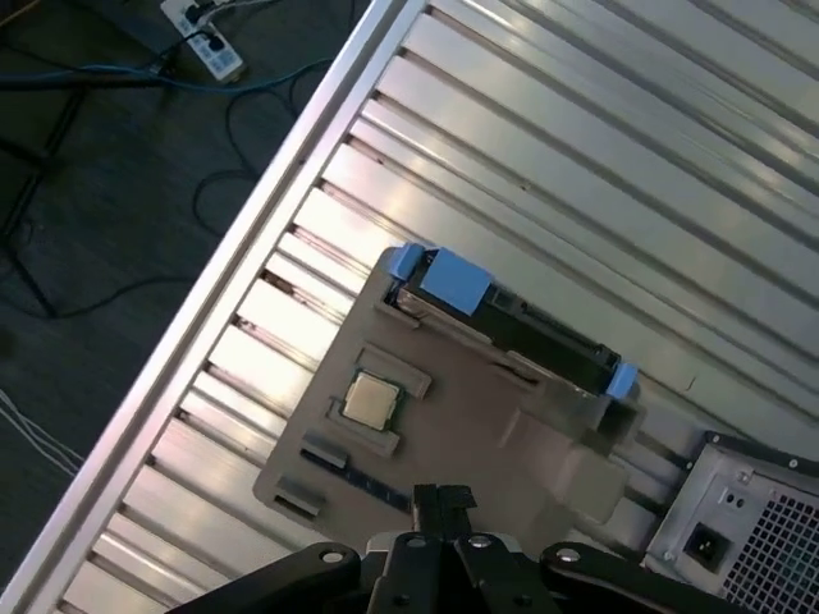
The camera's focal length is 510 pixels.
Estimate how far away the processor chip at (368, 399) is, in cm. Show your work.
True span ≈ 3.4 cm
Endpoints: (348, 390), (392, 411)
Apparent span = √((392 − 348)² + (411 − 390)²) = 49 px
Depth = focal length × true span / apparent span = 510 × 3.4 / 49 = 35.4 cm
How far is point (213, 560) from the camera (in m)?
0.37
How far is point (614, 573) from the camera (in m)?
0.11
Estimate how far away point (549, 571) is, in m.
0.11
